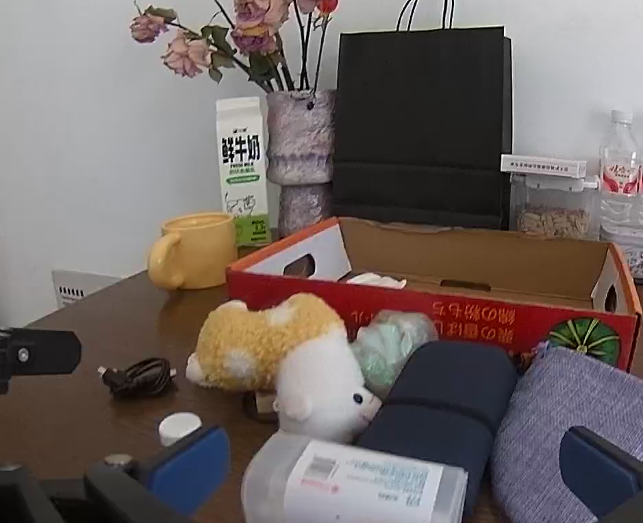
<question>depth of the surface at [220, 59]</question>
<answer>75.3 centimetres</answer>
<question>depth of the surface at [361, 308]</question>
<answer>38.0 centimetres</answer>
<question>depth of the surface at [460, 163]</question>
<answer>67.5 centimetres</answer>
